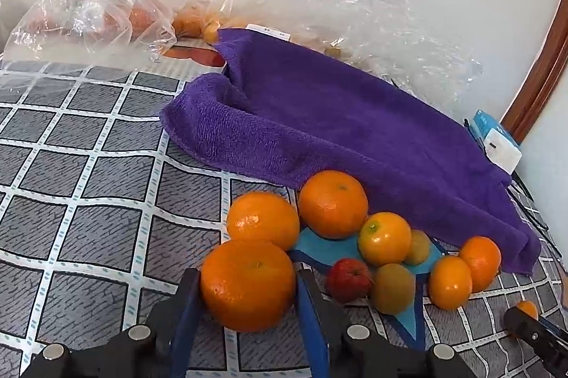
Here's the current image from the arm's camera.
Turn this photo 90° to the right: does the large orange near (248,278) end up above or below the red fruit near (349,280)? above
If the large orange near (248,278) shifted slightly left in the frame, would the horizontal distance between the large orange near (248,278) and the red fruit near (349,280) shrink? no
